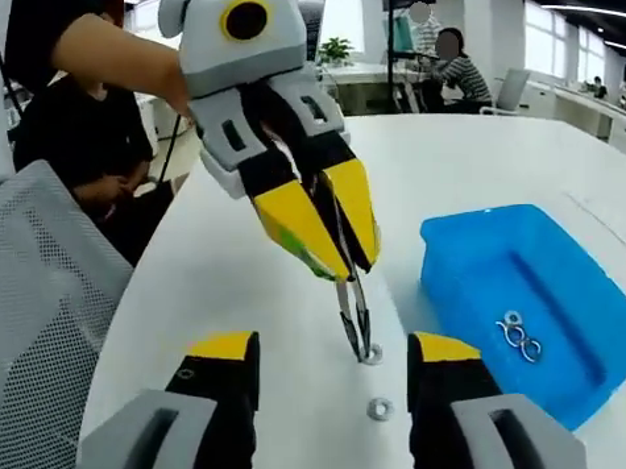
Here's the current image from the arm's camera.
Compared with the spot at [439, 221], is the white table seen at [243, 282] closer to the camera? Answer yes or no.
=> No.
Say how much deeper the spot at [372, 186] sits than the spot at [390, 348]. Round it. Tell me briefly.
=> By about 18 cm.
Would you say the spot at [302, 422] or the spot at [218, 206] is farther from the camera? Answer in a sentence.
=> I'd go with the spot at [218, 206].
For this image, is the camera closer to the spot at [158, 264] or not, when compared with the spot at [269, 349]? Answer yes or no.
=> No.
How far are the spot at [218, 206] and the white table seen at [243, 282] from each other? Round it. Tell me briefly.
=> 14 cm
